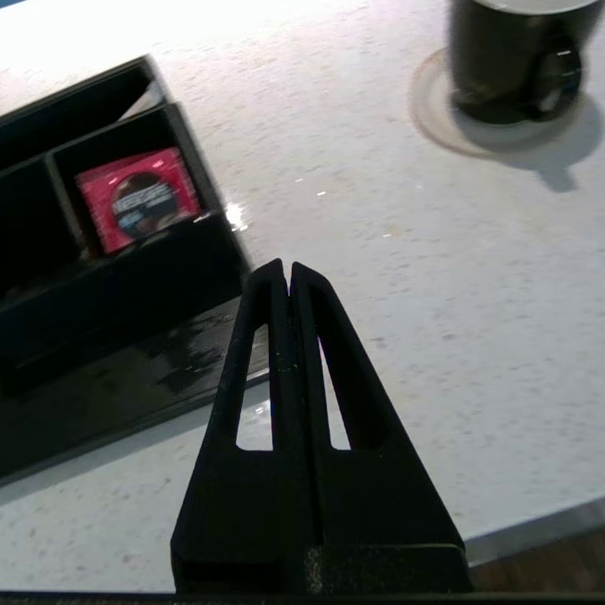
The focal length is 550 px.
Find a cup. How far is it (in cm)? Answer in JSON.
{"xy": [518, 39], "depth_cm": 32.1}
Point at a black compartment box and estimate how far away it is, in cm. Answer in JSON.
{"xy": [55, 299], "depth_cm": 31.6}
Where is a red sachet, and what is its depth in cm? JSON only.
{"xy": [136, 190], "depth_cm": 35.1}
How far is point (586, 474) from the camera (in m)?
0.279
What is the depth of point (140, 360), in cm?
34.7
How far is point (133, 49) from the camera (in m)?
0.494
